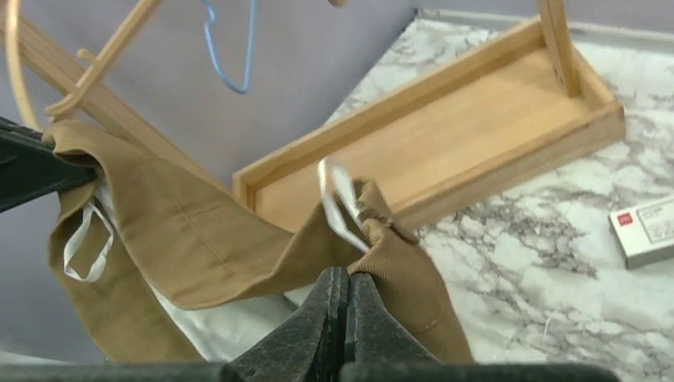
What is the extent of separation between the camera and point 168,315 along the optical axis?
24.7 centimetres

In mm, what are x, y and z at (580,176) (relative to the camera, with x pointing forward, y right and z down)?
(576, 302, -18)

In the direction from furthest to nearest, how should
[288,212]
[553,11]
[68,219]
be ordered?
[288,212], [553,11], [68,219]

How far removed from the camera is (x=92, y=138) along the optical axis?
279 millimetres

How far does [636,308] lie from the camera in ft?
1.507

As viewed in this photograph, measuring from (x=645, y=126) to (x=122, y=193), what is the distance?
0.589 m

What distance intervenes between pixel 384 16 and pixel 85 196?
80.4 centimetres

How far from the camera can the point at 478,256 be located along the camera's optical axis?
1.918 feet

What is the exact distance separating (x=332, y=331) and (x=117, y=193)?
0.643 ft

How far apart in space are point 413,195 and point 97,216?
424 mm

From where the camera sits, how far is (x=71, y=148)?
275mm

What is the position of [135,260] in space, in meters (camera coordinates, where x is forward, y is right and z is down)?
(0.239, -0.098, 0.034)

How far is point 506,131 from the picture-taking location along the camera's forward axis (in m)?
0.666

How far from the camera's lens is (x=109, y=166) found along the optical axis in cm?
26.1

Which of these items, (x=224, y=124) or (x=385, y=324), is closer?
(x=385, y=324)

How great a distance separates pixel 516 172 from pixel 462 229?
0.329 ft

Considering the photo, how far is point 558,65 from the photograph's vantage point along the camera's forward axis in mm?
616

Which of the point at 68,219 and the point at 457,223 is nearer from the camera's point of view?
the point at 68,219

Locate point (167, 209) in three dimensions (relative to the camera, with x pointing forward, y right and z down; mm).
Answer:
(252, -87, 10)

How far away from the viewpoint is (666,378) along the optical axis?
41.2 centimetres

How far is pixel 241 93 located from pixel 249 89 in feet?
0.070

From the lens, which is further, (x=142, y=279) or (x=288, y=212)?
(x=288, y=212)

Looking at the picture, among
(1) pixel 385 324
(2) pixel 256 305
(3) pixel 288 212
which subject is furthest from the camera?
(3) pixel 288 212
